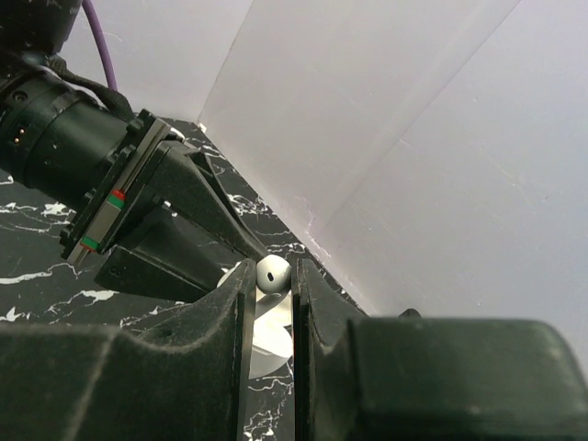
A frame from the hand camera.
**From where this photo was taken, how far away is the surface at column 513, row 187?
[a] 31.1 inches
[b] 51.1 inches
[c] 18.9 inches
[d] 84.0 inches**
c

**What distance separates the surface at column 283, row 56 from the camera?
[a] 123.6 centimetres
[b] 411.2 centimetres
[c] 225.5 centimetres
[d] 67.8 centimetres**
d

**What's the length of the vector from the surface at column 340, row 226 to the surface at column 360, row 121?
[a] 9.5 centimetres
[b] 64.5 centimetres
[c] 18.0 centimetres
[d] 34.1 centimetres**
c

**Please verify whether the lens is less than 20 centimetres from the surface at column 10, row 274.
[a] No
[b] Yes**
a

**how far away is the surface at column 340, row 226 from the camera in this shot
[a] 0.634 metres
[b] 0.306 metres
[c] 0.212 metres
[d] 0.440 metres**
a

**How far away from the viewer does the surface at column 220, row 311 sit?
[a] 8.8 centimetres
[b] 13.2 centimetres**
a

